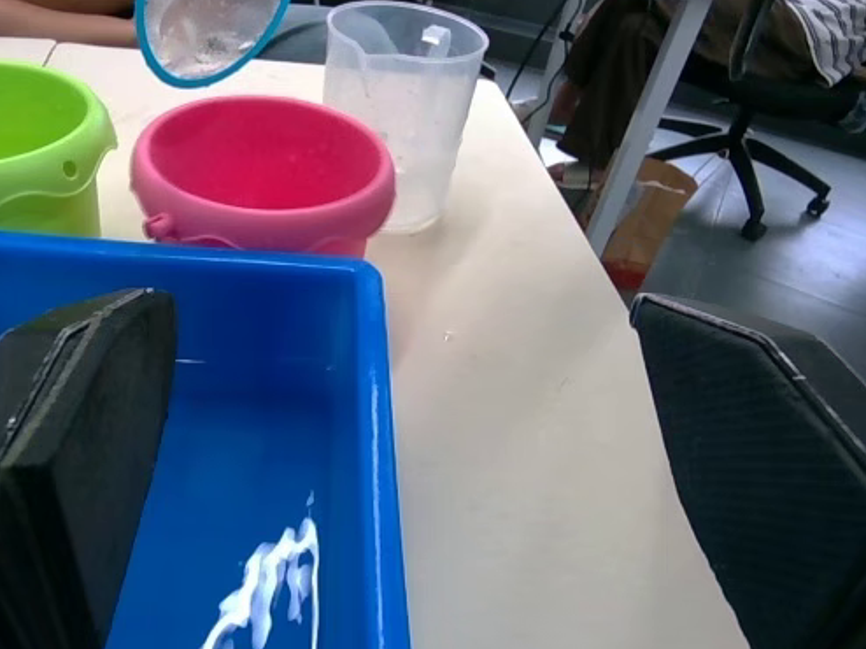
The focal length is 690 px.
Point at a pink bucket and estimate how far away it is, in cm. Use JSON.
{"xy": [284, 174], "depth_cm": 36.6}
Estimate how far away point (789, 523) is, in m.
0.068
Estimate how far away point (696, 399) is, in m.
0.084
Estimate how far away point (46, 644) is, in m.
0.065
